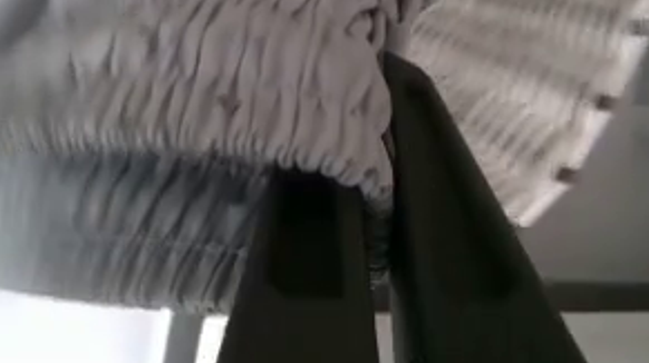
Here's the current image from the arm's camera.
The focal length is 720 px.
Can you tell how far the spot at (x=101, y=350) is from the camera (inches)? Around 28 inches.
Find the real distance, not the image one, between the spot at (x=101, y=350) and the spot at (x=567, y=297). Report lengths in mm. About 611 millimeters.
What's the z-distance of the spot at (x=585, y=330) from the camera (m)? It's about 0.88 meters away.
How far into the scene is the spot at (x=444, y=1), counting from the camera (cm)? Approximately 40 centimeters.
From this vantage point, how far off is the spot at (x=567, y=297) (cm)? Somewhere near 100 centimeters.
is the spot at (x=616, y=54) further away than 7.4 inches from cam Yes
